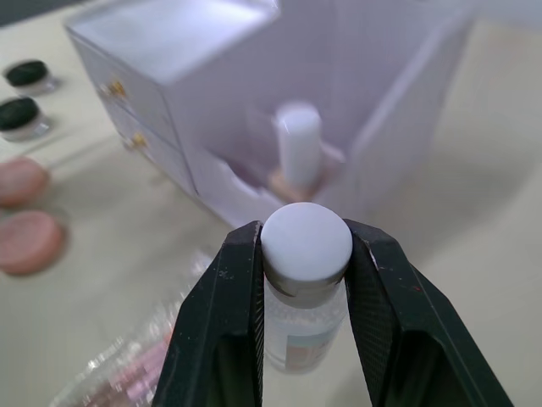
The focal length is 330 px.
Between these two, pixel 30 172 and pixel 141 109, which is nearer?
pixel 141 109

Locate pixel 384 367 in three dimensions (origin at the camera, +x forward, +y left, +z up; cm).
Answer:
(6.4, -2.2, -3.2)

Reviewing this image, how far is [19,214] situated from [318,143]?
11.19 inches

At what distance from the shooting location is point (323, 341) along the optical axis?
111 millimetres

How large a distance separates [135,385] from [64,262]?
12.6 centimetres

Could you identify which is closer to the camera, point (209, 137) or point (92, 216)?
point (209, 137)

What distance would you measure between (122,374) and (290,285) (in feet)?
0.631

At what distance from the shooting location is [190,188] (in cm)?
28.8

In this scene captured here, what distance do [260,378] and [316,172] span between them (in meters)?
0.135

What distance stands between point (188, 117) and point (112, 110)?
151 mm

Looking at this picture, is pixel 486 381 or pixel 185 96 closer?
pixel 486 381

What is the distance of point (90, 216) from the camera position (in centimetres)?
30.2

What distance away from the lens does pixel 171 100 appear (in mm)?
215

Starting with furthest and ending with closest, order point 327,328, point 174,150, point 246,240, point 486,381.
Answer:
point 174,150, point 327,328, point 246,240, point 486,381

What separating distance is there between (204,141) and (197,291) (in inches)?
7.65

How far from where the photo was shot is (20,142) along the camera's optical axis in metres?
0.385

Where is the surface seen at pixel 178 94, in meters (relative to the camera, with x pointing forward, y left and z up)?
(0.214, 0.061, 0.068)

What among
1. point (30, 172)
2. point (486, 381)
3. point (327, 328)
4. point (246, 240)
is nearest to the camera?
point (486, 381)

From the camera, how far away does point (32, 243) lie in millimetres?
276

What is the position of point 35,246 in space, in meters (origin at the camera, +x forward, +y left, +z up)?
(0.273, 0.198, -0.039)

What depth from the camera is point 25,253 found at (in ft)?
0.882

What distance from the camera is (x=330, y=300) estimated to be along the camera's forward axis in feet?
0.301

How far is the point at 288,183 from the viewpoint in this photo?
205 mm
